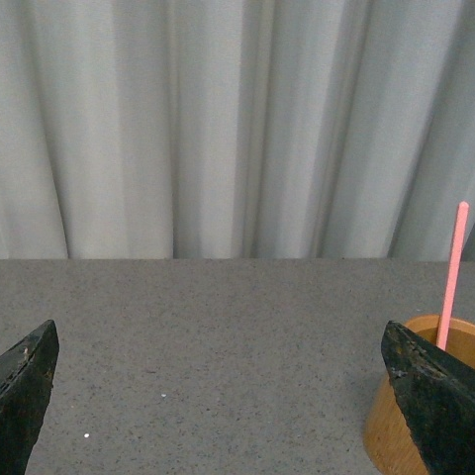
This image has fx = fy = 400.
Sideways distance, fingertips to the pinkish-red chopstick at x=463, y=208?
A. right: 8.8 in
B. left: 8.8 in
A

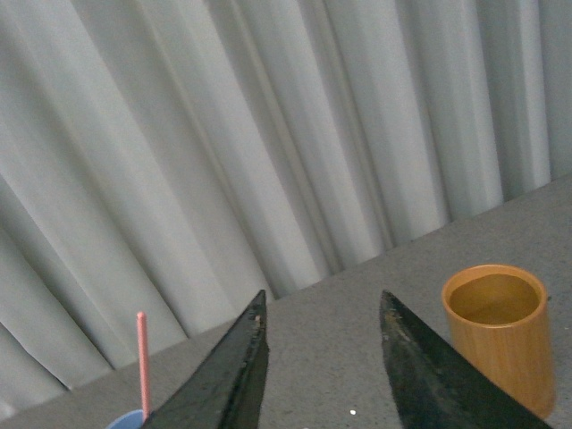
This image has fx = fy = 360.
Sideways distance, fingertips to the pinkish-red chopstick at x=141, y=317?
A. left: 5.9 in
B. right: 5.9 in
A

